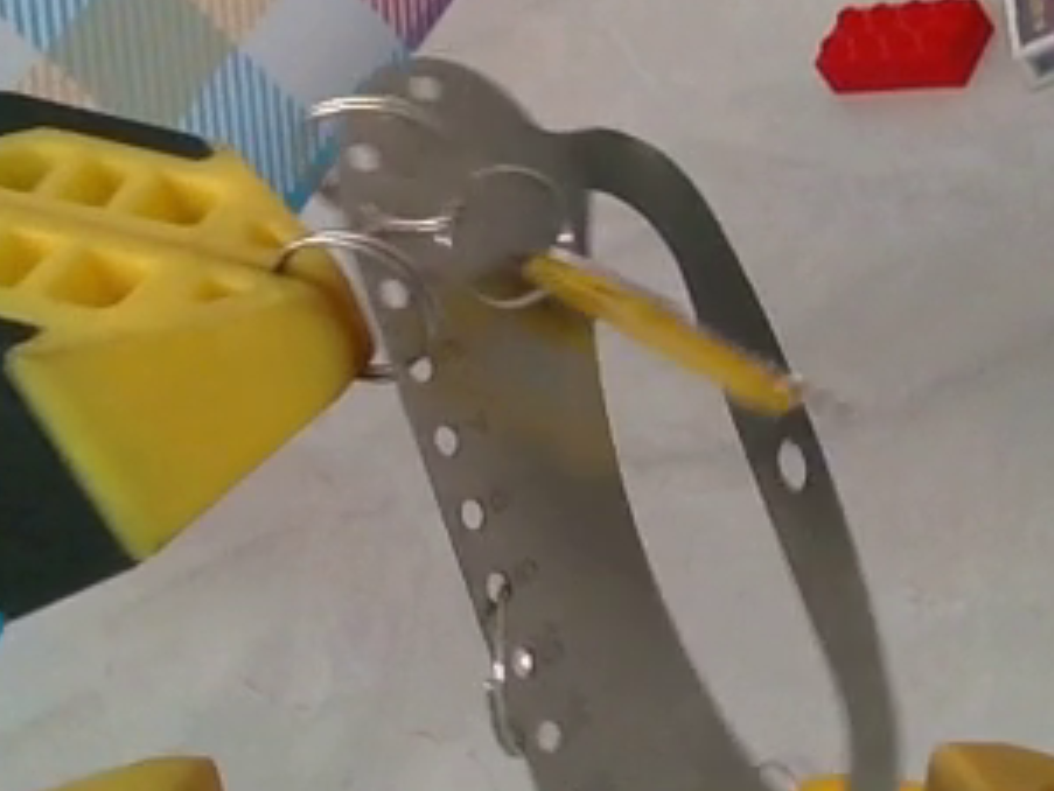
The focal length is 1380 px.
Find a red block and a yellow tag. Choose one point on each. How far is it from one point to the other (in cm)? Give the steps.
Red block: pixel (894, 43), depth ≈ 54.5 cm
Yellow tag: pixel (576, 285), depth ≈ 18.4 cm
Difference in the image plane ≈ 16.8 cm
Depth difference = 54.5 - 18.4 = 36.1 cm
Straight-line distance = sqrt(difference in the image plane^2 + depth difference^2) = sqrt(16.8^2 + 36.1^2) = 39.8 cm
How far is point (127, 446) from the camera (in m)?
0.167
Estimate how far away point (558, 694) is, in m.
0.181
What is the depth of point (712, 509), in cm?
47.8
